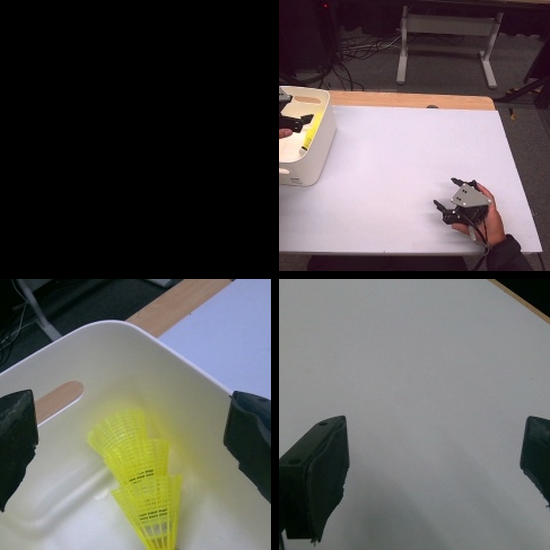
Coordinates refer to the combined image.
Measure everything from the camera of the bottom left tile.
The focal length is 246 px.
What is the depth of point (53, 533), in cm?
24.7
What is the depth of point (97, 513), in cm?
24.9
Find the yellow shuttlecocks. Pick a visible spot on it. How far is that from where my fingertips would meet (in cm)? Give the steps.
Where the fingertips would meet: at (136, 418), depth ~ 11.2 cm
Yellow shuttlecocks: at (141, 487), depth ~ 21.1 cm
Ahead = object depth - fingertip depth = 21.1 - 11.2 = 9.9 cm
Right of the fingertips ~ 1.3 cm
Down from the fingertips ~ 6.1 cm
Distance = sqrt(ahead**2 + right**2 + down**2) = sqrt(9.9**2 + 1.3**2 + 6.1**2) = 11.7 cm
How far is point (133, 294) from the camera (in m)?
1.603
